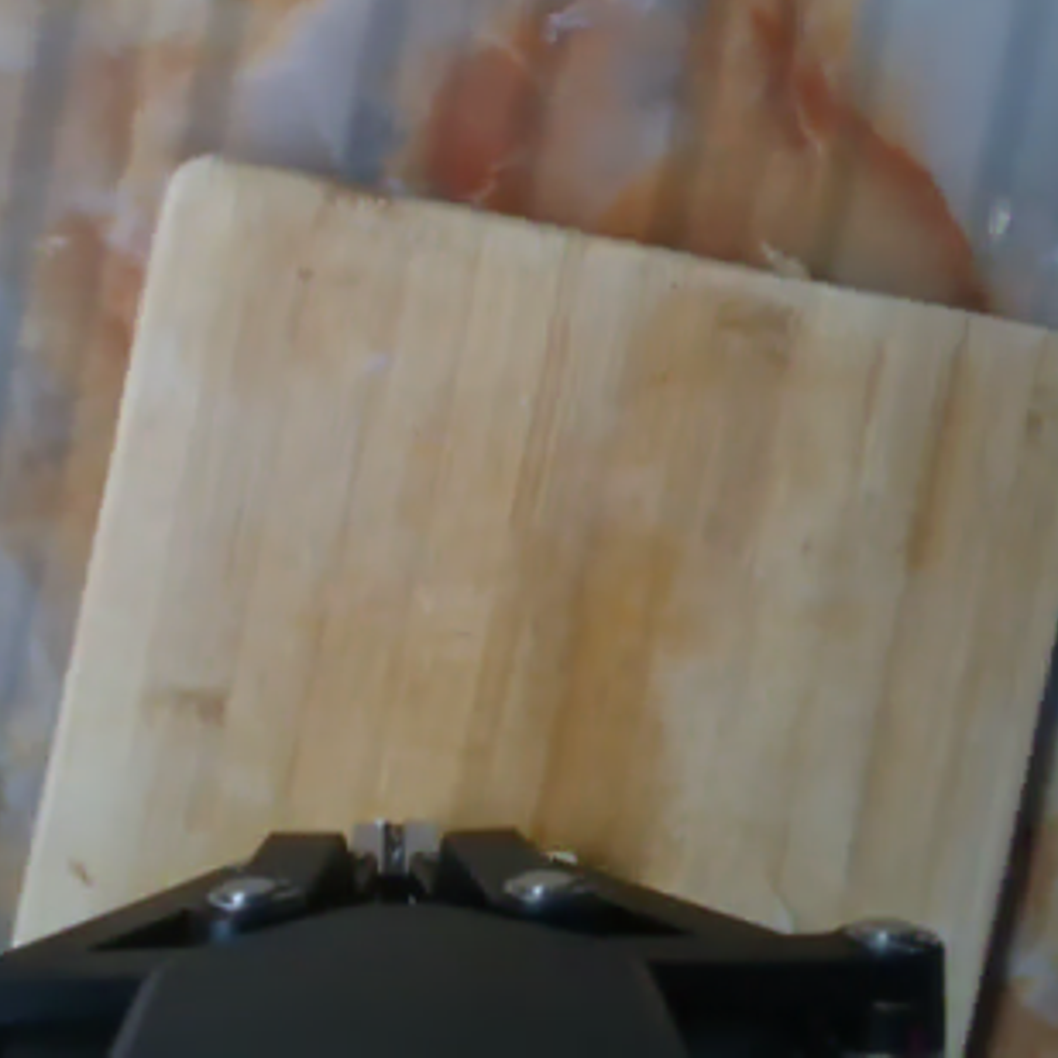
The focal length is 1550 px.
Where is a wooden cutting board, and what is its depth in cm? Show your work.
Pixel: (589, 530)
Edge pixels: (97, 545), (1033, 734)
Size in pixels = sqrt((1033 - 97)**2 + (734 - 545)**2) = 955 px
Actual size ~ 23.5 cm
Depth = focal length * actual size / size in pixels = 1550 * 23.5 / 955 = 38.1 cm
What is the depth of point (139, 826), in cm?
37.6
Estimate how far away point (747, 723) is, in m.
0.383
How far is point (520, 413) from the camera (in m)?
0.377
